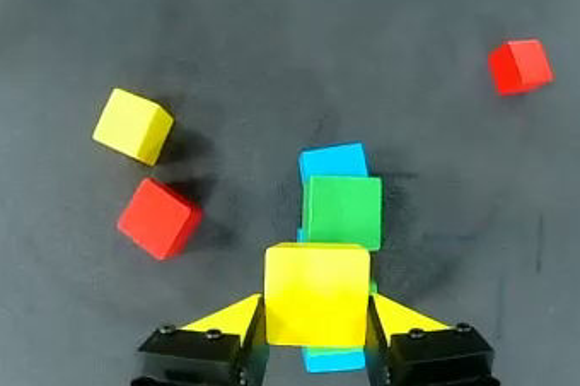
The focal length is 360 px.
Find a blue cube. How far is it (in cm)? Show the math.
Location: (342, 159)
Opposite edges: (301, 167), (365, 158)
Size in the image = √((365 − 301)² + (167 − 158)²) = 65 px
Actual size ≈ 3.2 cm
Distance = focal length × actual size / size in the image = 360 × 3.2 / 65 = 17.7 cm
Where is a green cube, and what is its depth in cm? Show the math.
Location: (342, 205)
Opposite edges: (304, 213), (381, 213)
Size in the image = 381 − 304 = 77 px
Actual size ≈ 3.1 cm
Distance = focal length × actual size / size in the image = 360 × 3.1 / 77 = 14.5 cm
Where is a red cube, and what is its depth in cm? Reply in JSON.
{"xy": [159, 219], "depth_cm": 16.0}
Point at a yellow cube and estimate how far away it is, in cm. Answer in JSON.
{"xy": [133, 125], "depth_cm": 16.5}
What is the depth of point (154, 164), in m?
0.19
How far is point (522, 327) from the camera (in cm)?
20.9
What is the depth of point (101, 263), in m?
0.18
